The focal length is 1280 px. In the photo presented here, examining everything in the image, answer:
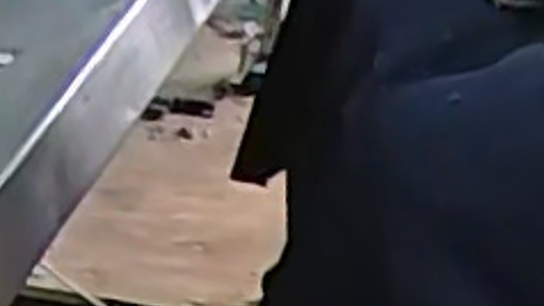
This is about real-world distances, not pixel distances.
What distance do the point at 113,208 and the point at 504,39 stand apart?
72.6cm

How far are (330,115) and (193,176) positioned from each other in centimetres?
66.7

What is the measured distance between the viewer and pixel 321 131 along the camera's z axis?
104.4 cm

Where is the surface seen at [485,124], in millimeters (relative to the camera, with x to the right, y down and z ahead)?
(153, -20, 953)

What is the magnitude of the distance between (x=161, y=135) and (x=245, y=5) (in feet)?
2.530

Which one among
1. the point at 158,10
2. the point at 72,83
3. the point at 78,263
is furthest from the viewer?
the point at 78,263

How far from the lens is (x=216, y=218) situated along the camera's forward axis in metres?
1.574

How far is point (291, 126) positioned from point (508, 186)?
0.182 m

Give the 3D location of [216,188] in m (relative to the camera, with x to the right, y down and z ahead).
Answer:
(-0.071, 0.045, 1.631)

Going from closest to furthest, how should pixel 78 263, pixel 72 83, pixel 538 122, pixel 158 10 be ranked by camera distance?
pixel 72 83 < pixel 158 10 < pixel 538 122 < pixel 78 263

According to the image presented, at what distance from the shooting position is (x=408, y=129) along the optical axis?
0.992m

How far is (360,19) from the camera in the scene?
1018 mm

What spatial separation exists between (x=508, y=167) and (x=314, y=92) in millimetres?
164

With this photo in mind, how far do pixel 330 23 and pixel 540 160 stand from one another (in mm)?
199

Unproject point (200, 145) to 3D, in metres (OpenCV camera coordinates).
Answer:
(-0.096, -0.011, 1.725)

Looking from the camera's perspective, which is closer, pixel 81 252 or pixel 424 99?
pixel 424 99

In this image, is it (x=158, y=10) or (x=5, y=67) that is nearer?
(x=5, y=67)

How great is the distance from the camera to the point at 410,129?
0.991 meters

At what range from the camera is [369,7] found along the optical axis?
3.337 feet

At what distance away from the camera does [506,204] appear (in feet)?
3.230

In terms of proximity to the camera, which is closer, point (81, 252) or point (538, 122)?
point (538, 122)

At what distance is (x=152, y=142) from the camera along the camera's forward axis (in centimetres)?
173.1

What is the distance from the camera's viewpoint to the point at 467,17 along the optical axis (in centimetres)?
102.1
